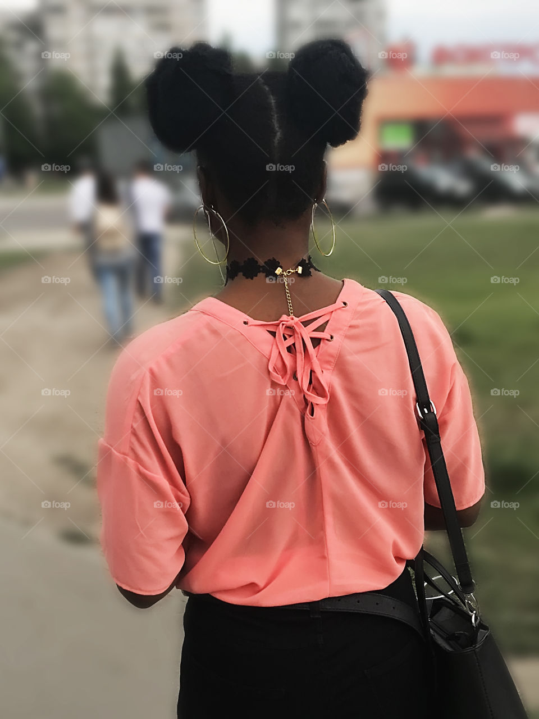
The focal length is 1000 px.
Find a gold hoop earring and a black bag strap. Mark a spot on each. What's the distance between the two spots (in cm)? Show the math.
Gold hoop earring: pixel (210, 233), depth ~ 118.2 cm
Black bag strap: pixel (433, 445), depth ~ 118.3 cm
Difference in the image plane ~ 36.4 cm
Depth difference = 118.3 - 118.2 = 0.1 cm
Total distance = sqrt(difference in the image plane**2 + depth difference**2) = sqrt(36.4**2 + 0.1**2) = 36.4 cm
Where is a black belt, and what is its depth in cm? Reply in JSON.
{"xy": [351, 605], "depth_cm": 115.1}
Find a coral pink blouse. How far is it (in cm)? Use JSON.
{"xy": [279, 451], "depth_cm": 111.7}
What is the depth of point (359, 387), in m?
1.14
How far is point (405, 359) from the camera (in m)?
1.16
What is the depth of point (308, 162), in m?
1.13
